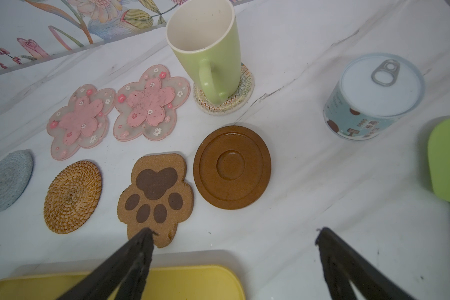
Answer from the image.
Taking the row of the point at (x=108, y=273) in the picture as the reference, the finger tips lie above it.
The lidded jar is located 0.189 m from the end effector's fingertips.
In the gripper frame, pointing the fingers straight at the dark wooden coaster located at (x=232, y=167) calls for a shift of 0.001 m right and 0.047 m down.
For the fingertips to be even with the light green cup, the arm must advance 0.132 m.
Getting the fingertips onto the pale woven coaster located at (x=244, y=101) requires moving 0.020 m right, 0.022 m up and 0.200 m forward.
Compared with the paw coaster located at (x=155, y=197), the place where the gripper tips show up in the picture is lower.
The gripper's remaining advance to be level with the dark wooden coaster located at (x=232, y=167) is 0.131 m.
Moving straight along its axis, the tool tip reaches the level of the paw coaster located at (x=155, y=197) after 0.121 m.
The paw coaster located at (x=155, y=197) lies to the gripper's left.
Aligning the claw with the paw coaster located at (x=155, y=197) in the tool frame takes 0.109 m left and 0.089 m down.
